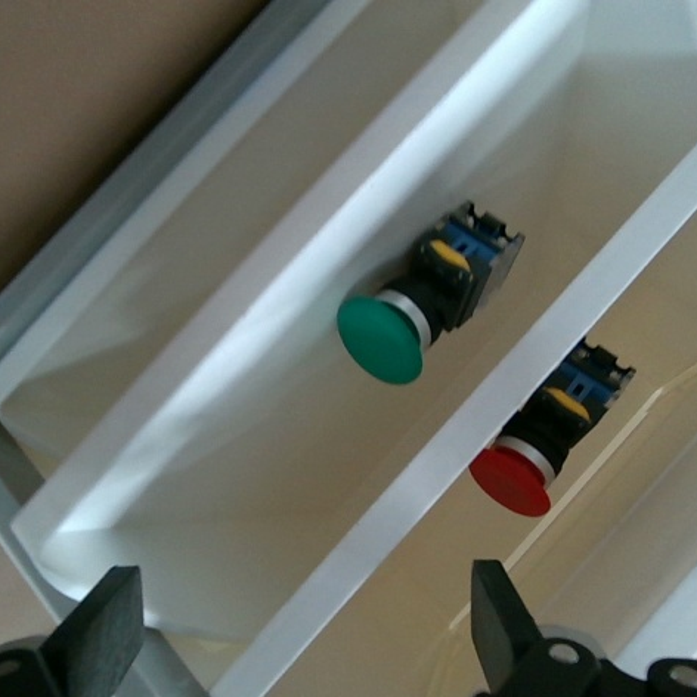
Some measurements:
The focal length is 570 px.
Input: how should the end effector move to reach the green-capped button seen at (x=378, y=335), relative to itself
Output: 2.2 centimeters right, 6.7 centimeters up, 4.4 centimeters forward
Input: For alignment with the red-capped button seen at (x=510, y=479), would you move the gripper left or right?
Output: Right
Input: The red-capped button seen at (x=510, y=479): how far above or below the gripper axis, as the wrist camera sees it?
Output: 0.5 centimeters up
Input: Question for the scene: gripper goes 18 centimeters ahead in its facing direction — is the red-capped button seen at (x=510, y=479) still beyond it? Reply YES or NO.
Output: NO
